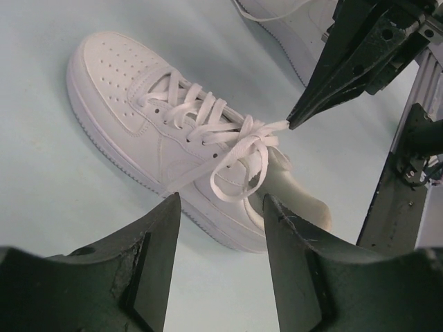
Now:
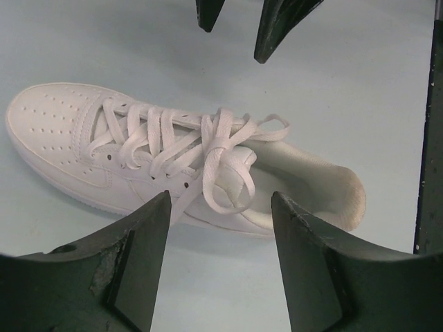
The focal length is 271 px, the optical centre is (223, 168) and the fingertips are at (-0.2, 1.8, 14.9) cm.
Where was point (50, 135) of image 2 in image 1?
[114, 73]
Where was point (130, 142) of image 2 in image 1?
[183, 107]
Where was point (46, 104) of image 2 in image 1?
[123, 50]
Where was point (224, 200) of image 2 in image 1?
[240, 178]
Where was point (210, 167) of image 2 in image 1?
[241, 147]
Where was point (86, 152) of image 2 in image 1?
[141, 97]
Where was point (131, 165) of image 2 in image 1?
[176, 124]
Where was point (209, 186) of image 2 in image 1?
[237, 160]
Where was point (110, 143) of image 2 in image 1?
[163, 101]
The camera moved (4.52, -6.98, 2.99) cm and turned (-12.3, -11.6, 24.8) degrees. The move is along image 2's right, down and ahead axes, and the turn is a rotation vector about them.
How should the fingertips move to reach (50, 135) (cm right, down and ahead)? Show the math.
Match in image 1: (114, 73)
Lens distortion: small
Corrected for the turn = (114, 73) rotated by (12.3, 11.6, -24.8) degrees = (125, 59)
Parallax in y = 59 - 135 = -76 px
Pixels from centre = 59 - 168 = -109 px
Depth = (focal length · move down - pixels from centre · move ahead) / parallax = (271 · (-6.98) - (-109) · 2.99) / (-76) = (-1891.58 - (-325.91)) / (-76) = -1565.67 / (-76) = 20.6 cm
Right of the camera = (x - centre x) · depth / focal length = (50 - 223) · 20.6 / 271 = -13.2 cm
Down from the camera = (y - centre y) · depth / focal length = (135 - 168) · 20.6 / 271 = -2.5 cm
Offset = (right, down, depth) - fingertips = (-13.2, -2.5, 20.6) - (-0.2, 1.8, 14.9) = (-13.0, -4.3, 5.7) cm
If I closed now, would that point be between the fingertips? no
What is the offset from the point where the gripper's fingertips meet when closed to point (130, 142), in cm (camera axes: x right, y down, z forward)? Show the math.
Match in image 1: (183, 107)
Lens distortion: small
Corrected for the turn = (183, 107) rotated by (12.3, 11.6, -24.8) degrees = (200, 58)
Parallax in y = 58 - 142 = -84 px
Pixels from centre = 58 - 168 = -110 px
Depth = (focal length · move down - pixels from centre · move ahead) / parallax = (271 · (-6.98) - (-110) · 2.99) / (-84) = (-1891.58 - (-328.9)) / (-84) = -1562.68 / (-84) = 18.6 cm
Right of the camera = (x - centre x) · depth / focal length = (130 - 223) · 18.6 / 271 = -6.4 cm
Down from the camera = (y - centre y) · depth / focal length = (142 - 168) · 18.6 / 271 = -1.8 cm
Offset = (right, down, depth) - fingertips = (-6.4, -1.8, 18.6) - (-0.2, 1.8, 14.9) = (-6.2, -3.6, 3.7) cm
If I closed now, would that point be between the fingertips? no
